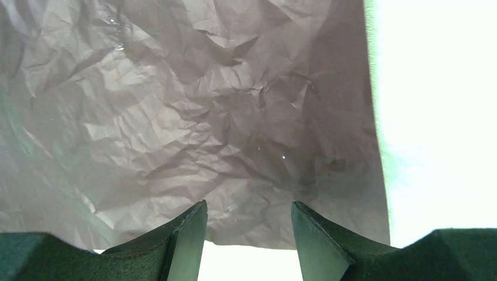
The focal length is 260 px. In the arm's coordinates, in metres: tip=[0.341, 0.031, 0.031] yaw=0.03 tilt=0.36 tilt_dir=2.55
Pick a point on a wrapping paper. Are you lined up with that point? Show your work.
Wrapping paper: pixel (180, 102)
Where the gripper would land: (258, 183)
Gap right in the image ≈ -0.051 m
Gap up in the image ≈ 0.049 m
Image right, in the arm's axes = (cos(yaw), sin(yaw)) = (cos(0.03), sin(0.03)) = (1.000, 0.030)
Image up, in the arm's axes = (-sin(yaw), cos(yaw)) = (-0.030, 1.000)
Move = gap right * image right + gap up * image up = -0.051 * (1.000, 0.030) + 0.049 * (-0.030, 1.000) = (-0.052, 0.047) m
New position = tip + move = (0.341, 0.031) + (-0.052, 0.047) = (0.289, 0.078) m
Length of the move = sqrt((-0.052)^2 + 0.047^2) = 0.070 m
Lined up (within 0.02 m)? 0.070 >= 0.02, so no
